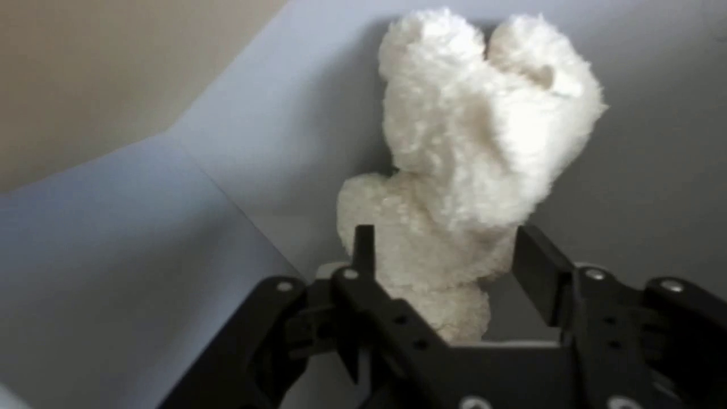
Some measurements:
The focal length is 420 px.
Input: Please identify which of the grey drawer at (262, 154) and the point at (11, 336) is nearest the camera. Answer in a sentence.
Output: That would be the point at (11, 336).
Input: How far does the white fluffy toy at (459, 147) lie from the point of view of this shot? Answer in a sentence.
Output: The camera is 6.5 in from the white fluffy toy at (459, 147).
Input: distance camera the point at (330, 161)
Answer in a sentence.
Output: I'd estimate 9.9 in.
Input: Work out how far the grey drawer at (262, 154) is from the white fluffy toy at (459, 147). Tell me briefly.
Output: 5.4 in
Input: distance from the point at (544, 269) to the point at (330, 161)? Answer in a sentence.
Output: The distance is about 5.7 in.
Input: quick q: the point at (544, 269) farther from cam than the point at (437, 134)?
Output: no
Input: Length of the straight line joining the point at (593, 299) and the point at (11, 336)? Answer in a sentence.
Output: My estimate is 7.6 in.
Input: Depth check: is the point at (593, 299) in front of the point at (49, 134) from the camera's point of view?
Output: yes
